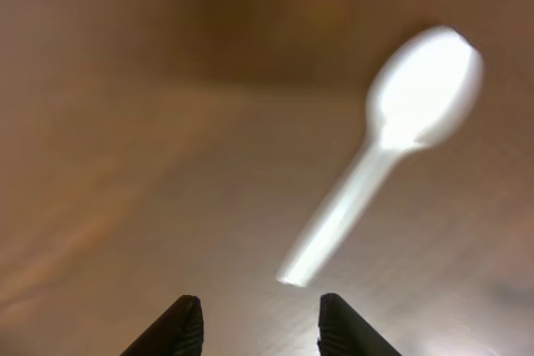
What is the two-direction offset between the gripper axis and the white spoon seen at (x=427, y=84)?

0.099 meters right, 0.039 meters up

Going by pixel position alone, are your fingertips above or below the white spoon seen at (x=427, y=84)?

below

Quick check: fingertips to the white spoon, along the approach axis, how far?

approximately 0.145 meters

